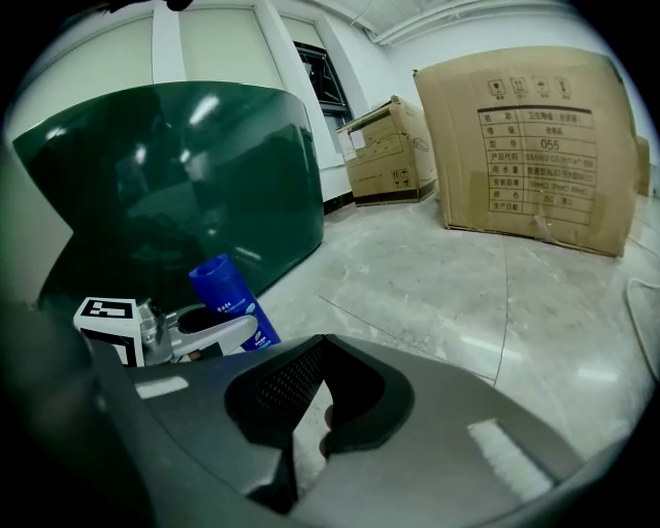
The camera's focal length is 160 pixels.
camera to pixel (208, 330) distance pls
Estimated at 13.2 cm.
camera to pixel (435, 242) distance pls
Estimated at 34.7 cm.
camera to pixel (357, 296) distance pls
Estimated at 28.6 cm.
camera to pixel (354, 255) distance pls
Estimated at 42.9 cm.
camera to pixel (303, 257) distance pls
Estimated at 49.5 cm.
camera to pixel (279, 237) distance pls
Estimated at 40.0 cm.
